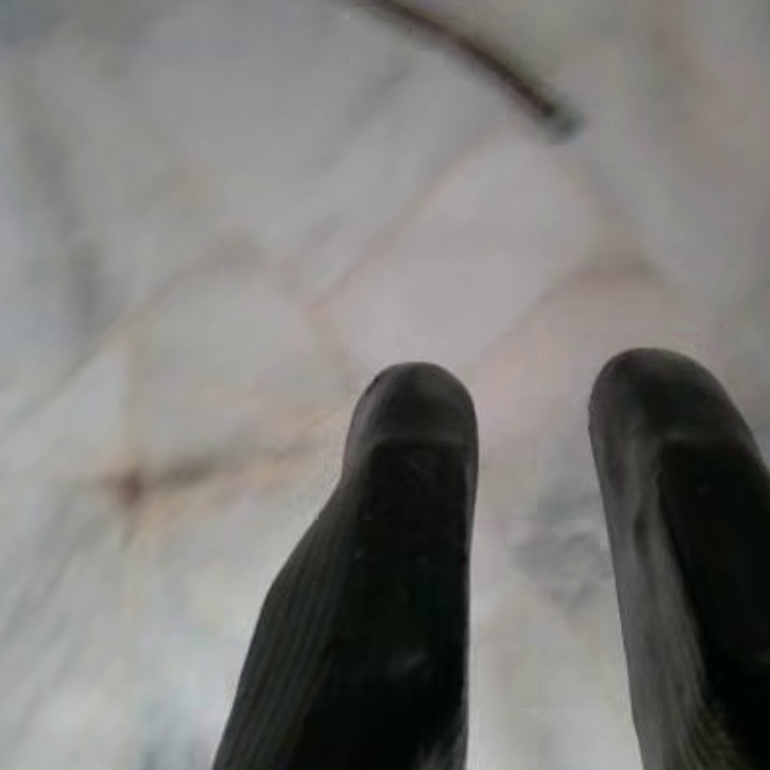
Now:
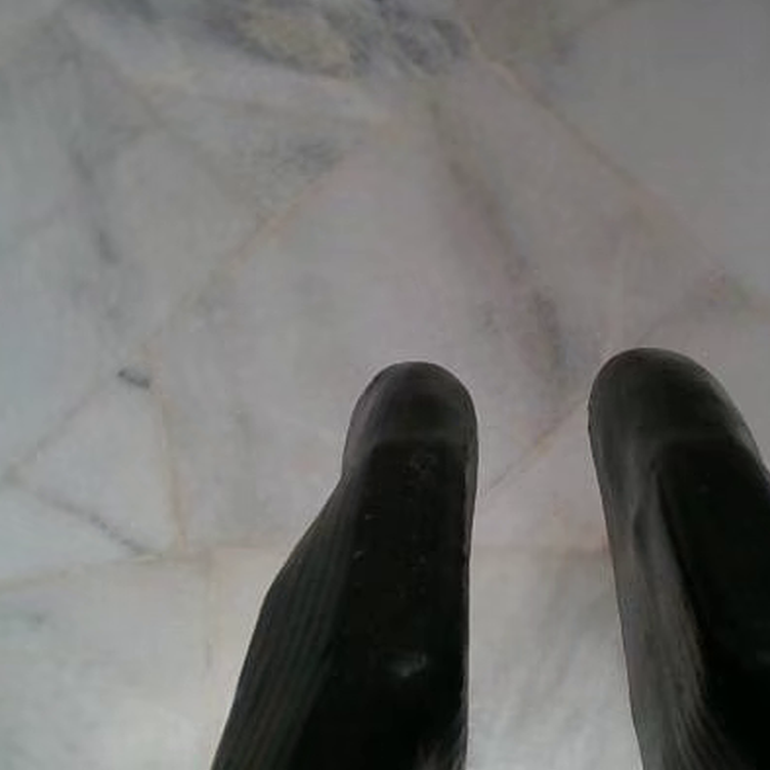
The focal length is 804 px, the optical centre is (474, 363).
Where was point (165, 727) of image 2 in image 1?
out of view
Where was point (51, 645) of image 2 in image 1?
out of view
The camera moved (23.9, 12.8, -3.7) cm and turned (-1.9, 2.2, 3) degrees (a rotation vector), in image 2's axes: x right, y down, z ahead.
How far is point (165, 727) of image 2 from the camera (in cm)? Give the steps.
Match in image 1: out of view, so can't triangulate
Estimated depth ≈ 66.9 cm
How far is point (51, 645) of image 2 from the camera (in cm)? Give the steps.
Match in image 1: out of view, so can't triangulate
Estimated depth ≈ 68.4 cm
